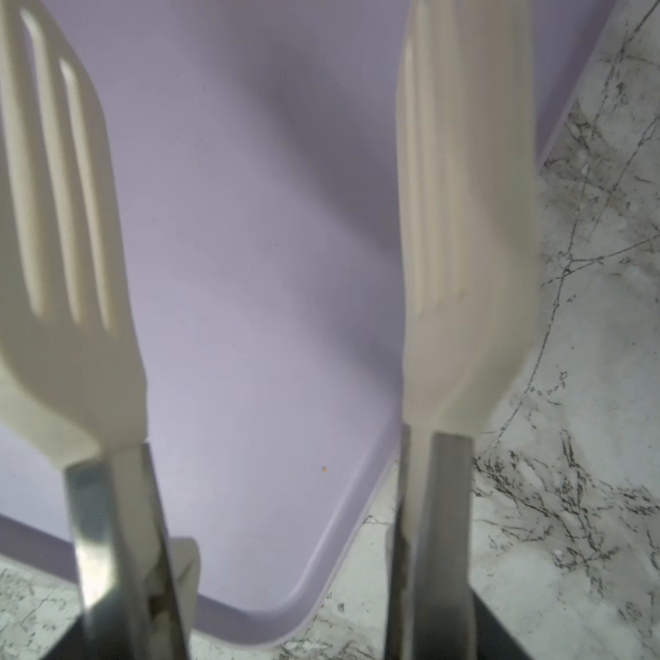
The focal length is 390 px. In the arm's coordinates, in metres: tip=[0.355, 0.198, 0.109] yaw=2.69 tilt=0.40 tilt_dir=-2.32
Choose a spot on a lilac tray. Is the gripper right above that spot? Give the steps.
Lilac tray: pixel (245, 82)
Spot straight below the gripper: (270, 424)
Gap right in the picture ≈ -0.013 m
Gap up in the picture ≈ 0.143 m
Picture right, in the arm's axes = (cos(yaw), sin(yaw)) = (cos(2.69), sin(2.69)) = (-0.900, 0.436)
Picture up, in the arm's axes = (-sin(yaw), cos(yaw)) = (-0.436, -0.900)
Move = gap right * picture right + gap up * picture up = -0.013 * (-0.900, 0.436) + 0.143 * (-0.436, -0.900) = (-0.051, -0.134) m
Target = tip + move = (0.355, 0.198) + (-0.051, -0.134) = (0.304, 0.064) m
Length of the move = sqrt((-0.051)^2 + (-0.134)^2) = 0.143 m
Lined up (within 0.02 m)? 0.143 >= 0.02, so no
